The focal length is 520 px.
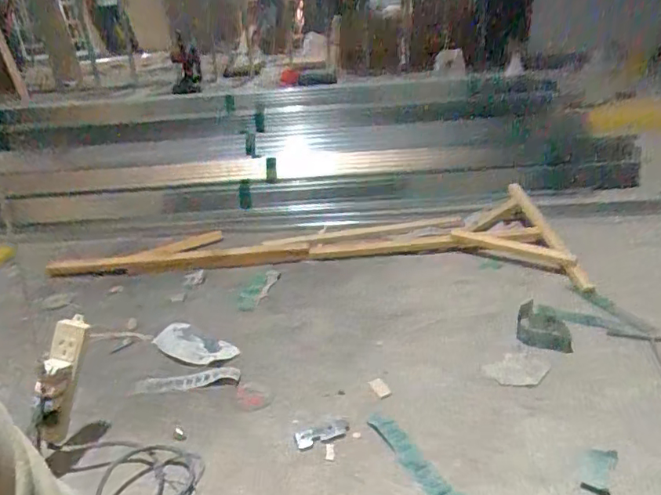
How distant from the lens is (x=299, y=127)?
95.05 inches

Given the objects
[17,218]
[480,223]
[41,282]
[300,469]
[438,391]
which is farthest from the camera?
[17,218]

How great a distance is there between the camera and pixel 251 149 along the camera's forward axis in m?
2.46

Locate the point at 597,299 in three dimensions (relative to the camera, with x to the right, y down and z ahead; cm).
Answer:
(64.8, 12.7, 126.9)

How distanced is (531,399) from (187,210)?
4.306ft

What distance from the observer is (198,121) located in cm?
220.8

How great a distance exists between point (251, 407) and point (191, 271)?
603 millimetres

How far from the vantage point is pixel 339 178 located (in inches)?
78.36

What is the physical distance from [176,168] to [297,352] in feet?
3.30

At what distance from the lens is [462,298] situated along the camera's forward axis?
4.231ft

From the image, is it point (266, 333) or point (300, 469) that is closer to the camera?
point (300, 469)

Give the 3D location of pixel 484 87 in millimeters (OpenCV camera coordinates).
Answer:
(674, -699, 2277)

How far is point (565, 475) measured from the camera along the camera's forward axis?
80.5cm

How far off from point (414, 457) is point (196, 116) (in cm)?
174.3

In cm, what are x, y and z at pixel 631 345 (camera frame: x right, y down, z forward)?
(62.3, 20.4, 108.0)

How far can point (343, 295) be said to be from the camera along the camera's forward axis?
1391 mm

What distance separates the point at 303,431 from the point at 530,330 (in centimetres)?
55.7

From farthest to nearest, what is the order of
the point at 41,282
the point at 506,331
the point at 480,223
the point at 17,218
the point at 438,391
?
the point at 17,218
the point at 480,223
the point at 41,282
the point at 506,331
the point at 438,391

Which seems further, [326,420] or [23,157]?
[23,157]

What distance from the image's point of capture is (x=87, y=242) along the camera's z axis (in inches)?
71.68

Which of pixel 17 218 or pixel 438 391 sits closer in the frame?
pixel 438 391

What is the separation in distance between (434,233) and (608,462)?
879mm

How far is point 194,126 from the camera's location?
87.48 inches
